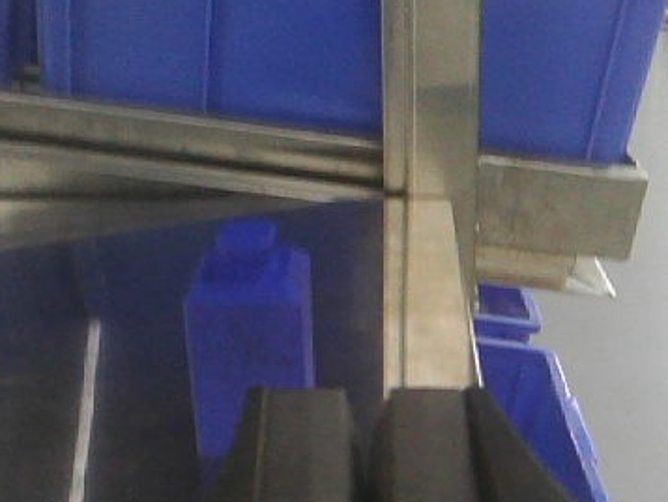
When the surface at (38, 386) and the surface at (72, 218) are compared by camera distance, the farther is the surface at (72, 218).
The surface at (588, 111) lies at roughly 67 cm from the camera.
The camera sees the surface at (40, 467) at a depth of 38 cm.
